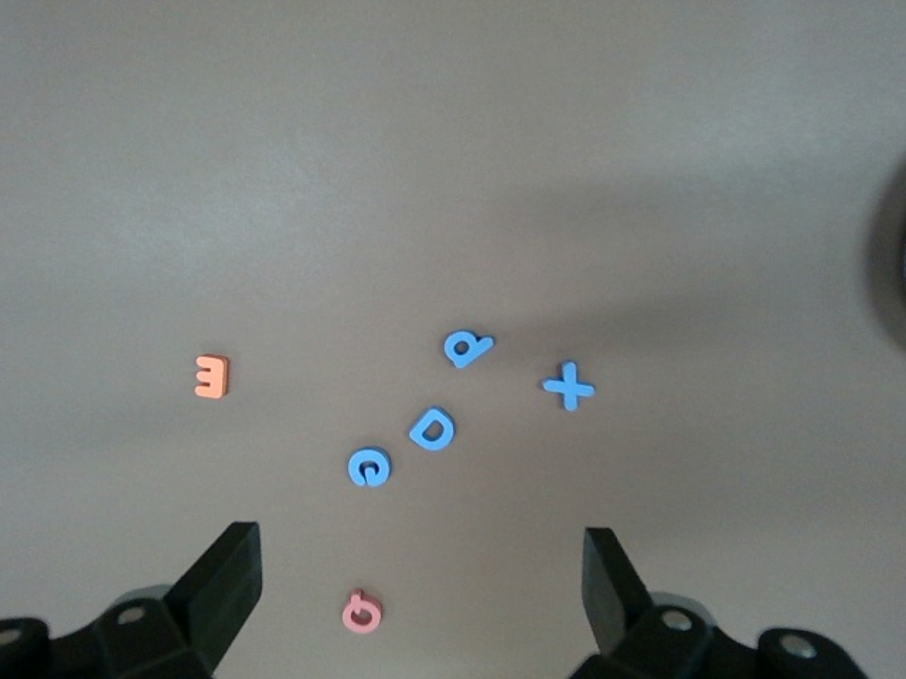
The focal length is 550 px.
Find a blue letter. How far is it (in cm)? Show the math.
Location: (435, 416)
Opposite edges: (421, 445), (450, 416)
Span in pixels = √((450 − 421)² + (445 − 416)²) = 41 px
True span ≈ 3.3 cm
Distance from the camera = focal length × true span / span in pixels = 550 × 3.3 / 41 = 44.3 cm
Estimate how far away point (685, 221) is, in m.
0.392
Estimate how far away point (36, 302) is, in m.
0.402
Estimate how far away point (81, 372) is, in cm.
41.6
